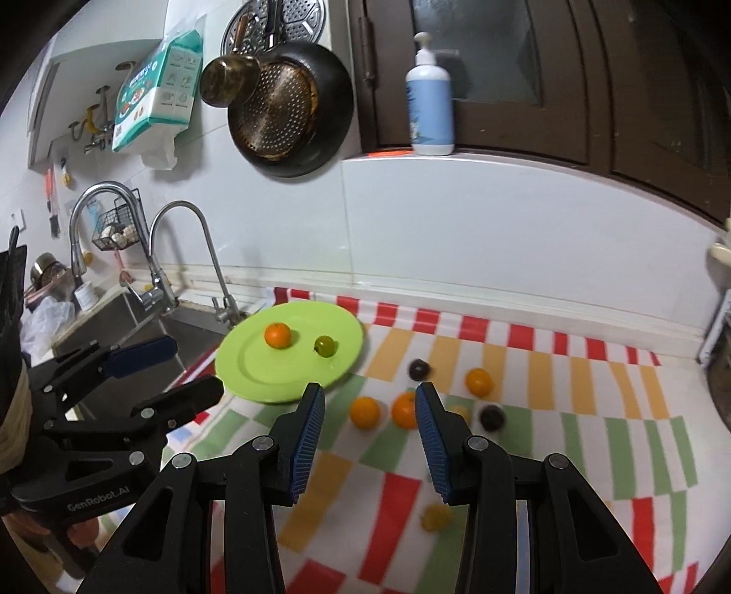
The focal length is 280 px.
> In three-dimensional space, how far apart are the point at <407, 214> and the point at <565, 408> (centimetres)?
33.1 cm
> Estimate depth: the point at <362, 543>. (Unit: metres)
0.179 m
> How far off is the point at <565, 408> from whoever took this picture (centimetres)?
26.5 cm
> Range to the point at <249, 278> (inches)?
21.3 in
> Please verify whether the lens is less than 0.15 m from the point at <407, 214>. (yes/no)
no
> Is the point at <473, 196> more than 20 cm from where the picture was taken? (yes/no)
yes
